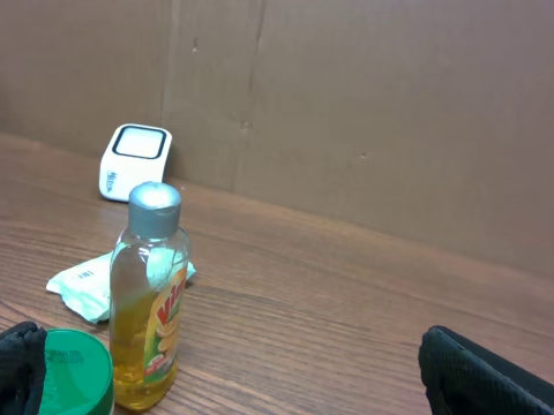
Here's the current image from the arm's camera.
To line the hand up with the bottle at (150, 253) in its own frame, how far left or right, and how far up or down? You'd move 55 mm left and 48 mm down.
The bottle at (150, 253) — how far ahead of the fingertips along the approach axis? Close to 120 mm.
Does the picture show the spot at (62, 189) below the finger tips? No.
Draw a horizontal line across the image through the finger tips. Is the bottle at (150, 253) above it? Yes.
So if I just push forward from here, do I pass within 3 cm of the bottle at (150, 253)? No
